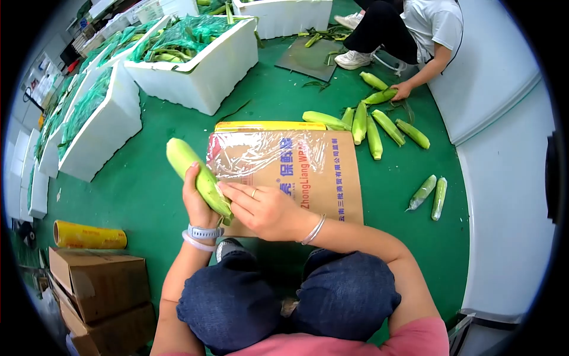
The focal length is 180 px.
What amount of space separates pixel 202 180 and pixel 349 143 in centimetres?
41.4

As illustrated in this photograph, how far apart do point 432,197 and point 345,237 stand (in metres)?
0.770

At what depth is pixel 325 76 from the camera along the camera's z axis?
84.3 centimetres

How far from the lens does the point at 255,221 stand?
0.787 ft

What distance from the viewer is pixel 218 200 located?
27.2 cm

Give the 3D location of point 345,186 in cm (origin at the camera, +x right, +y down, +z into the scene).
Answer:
(16.9, 2.1, 46.7)

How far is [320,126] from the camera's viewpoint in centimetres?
65.9

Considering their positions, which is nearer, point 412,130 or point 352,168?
point 352,168

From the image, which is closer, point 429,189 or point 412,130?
point 429,189

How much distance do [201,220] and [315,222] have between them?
18.1 centimetres

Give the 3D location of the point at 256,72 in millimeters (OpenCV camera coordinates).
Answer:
(-140, -564, 850)

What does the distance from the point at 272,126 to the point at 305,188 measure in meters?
0.290

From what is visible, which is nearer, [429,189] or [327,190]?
[327,190]

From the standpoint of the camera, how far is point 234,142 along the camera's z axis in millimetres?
501

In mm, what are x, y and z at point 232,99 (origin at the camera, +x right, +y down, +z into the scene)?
(-242, -380, 802)

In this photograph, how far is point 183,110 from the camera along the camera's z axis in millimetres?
785

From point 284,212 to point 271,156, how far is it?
267 millimetres

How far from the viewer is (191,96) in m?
0.657

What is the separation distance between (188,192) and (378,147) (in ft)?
2.341

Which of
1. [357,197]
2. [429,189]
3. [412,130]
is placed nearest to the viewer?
[357,197]

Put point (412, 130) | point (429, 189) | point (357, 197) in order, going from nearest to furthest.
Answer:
point (357, 197) < point (429, 189) < point (412, 130)

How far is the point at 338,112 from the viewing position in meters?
0.766

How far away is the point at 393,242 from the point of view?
0.899 feet
